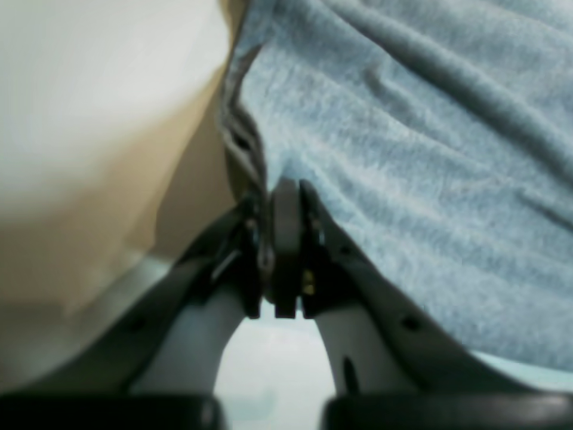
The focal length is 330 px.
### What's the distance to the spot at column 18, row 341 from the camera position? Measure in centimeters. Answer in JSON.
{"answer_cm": 15.2}

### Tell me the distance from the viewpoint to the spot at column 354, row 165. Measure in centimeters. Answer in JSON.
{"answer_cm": 16.9}

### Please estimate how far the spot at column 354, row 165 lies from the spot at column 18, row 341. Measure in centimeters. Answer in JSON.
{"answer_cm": 18.8}

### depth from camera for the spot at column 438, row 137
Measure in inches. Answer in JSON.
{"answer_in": 7.3}

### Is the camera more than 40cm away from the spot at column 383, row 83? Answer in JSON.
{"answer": false}

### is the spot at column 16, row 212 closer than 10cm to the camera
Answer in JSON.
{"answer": false}

